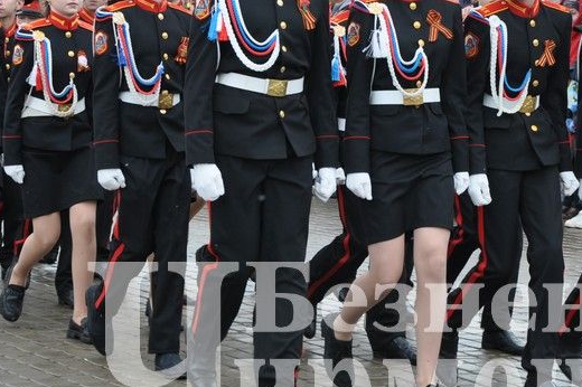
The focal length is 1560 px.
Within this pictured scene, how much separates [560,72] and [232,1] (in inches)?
65.6

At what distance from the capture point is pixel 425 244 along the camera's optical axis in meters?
6.85

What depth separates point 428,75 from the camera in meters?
7.03

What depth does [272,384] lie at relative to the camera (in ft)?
22.5

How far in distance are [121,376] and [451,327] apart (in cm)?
161

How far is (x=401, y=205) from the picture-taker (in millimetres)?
6964

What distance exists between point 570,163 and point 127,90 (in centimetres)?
223

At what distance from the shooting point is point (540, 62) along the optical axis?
286 inches

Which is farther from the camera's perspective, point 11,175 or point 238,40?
point 11,175

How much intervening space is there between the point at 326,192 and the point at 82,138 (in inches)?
91.7

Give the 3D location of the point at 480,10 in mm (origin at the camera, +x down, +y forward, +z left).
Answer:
(-864, 7336, -895)

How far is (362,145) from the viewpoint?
696cm

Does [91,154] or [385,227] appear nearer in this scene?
[385,227]

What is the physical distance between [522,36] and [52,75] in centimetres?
282

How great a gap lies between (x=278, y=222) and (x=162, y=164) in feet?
3.53

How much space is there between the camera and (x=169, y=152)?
7782 mm

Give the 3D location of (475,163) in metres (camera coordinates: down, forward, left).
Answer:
(-0.14, 7.10, -0.84)

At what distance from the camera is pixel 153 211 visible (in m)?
7.77

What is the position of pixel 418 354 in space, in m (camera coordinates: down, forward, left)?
(0.70, 6.82, -0.55)

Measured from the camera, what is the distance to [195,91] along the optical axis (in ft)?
22.1
